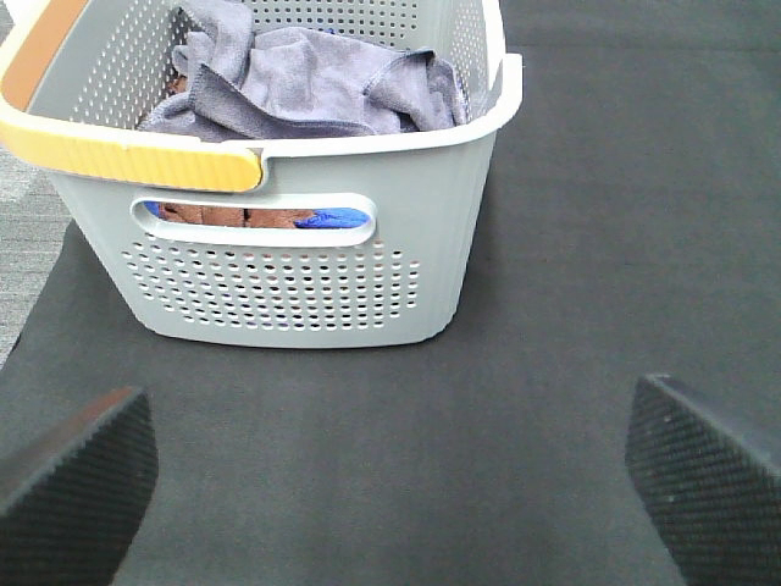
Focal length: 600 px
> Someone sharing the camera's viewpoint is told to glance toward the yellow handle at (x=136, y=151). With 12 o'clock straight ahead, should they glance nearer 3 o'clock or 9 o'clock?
9 o'clock
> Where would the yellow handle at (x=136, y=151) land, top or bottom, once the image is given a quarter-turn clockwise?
Top
